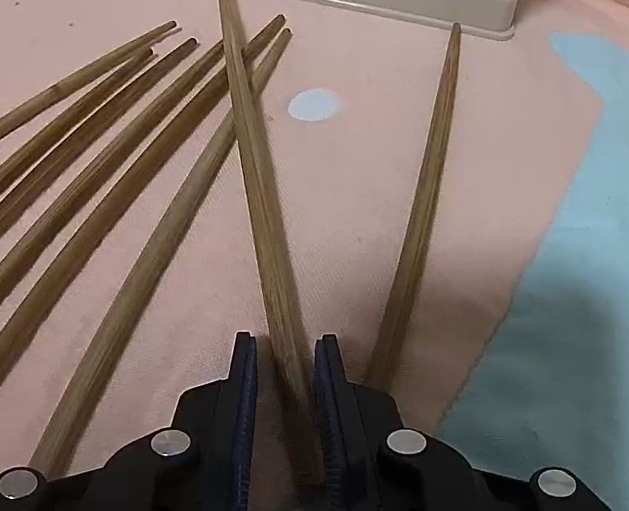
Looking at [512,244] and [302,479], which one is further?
[512,244]

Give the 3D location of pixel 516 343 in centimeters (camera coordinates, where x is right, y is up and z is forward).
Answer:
(6.0, -2.7, 13.7)

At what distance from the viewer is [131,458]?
0.234ft

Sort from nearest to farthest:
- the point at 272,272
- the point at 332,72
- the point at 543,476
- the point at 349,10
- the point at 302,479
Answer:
the point at 543,476 < the point at 302,479 < the point at 272,272 < the point at 332,72 < the point at 349,10

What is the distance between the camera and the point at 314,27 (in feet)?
0.74

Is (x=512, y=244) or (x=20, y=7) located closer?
(x=512, y=244)

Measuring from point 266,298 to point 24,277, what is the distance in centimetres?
7.9

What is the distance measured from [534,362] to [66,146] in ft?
0.59

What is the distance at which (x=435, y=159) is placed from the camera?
175mm

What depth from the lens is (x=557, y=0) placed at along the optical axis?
268mm

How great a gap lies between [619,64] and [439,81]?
132 mm

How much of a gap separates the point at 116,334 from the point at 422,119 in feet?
0.46

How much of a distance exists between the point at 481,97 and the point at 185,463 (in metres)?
0.19

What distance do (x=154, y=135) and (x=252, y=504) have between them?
13.5 cm

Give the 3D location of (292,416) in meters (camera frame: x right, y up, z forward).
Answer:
(-0.005, -0.041, 0.122)

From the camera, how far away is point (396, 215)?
6.38 inches

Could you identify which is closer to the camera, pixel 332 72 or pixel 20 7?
pixel 332 72

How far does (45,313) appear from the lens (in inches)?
5.23

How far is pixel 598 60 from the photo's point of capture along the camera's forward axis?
234mm

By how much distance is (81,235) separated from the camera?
0.479 feet

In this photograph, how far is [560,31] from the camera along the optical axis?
0.812ft

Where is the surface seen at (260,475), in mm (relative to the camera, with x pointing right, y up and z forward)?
(-12, -54, 113)

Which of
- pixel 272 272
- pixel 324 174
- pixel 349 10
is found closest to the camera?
pixel 272 272
